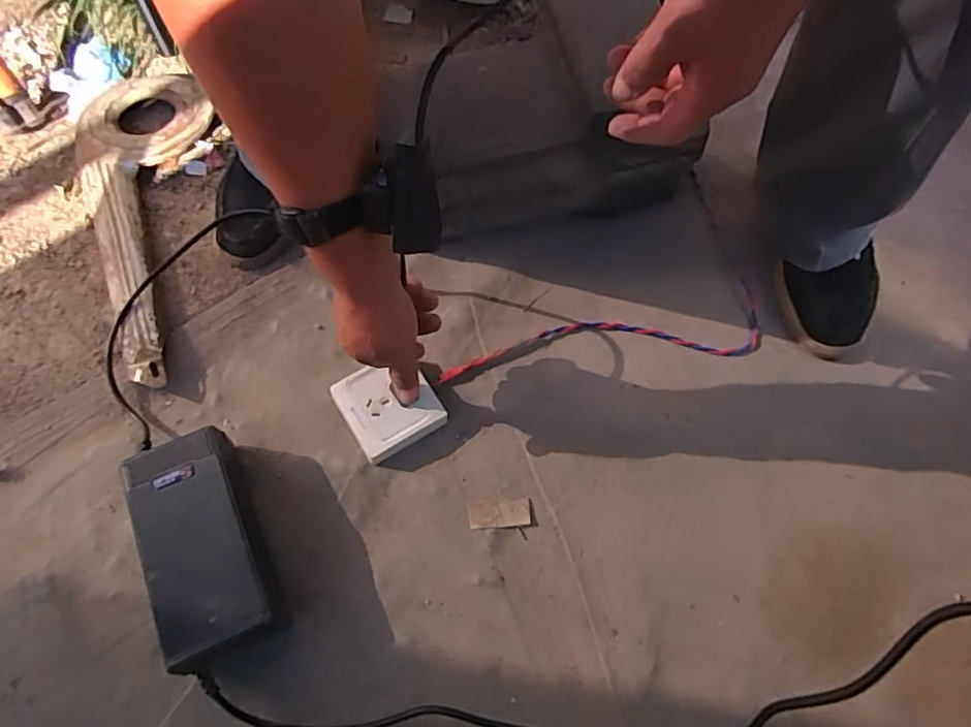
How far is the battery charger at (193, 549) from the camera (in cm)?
50.2
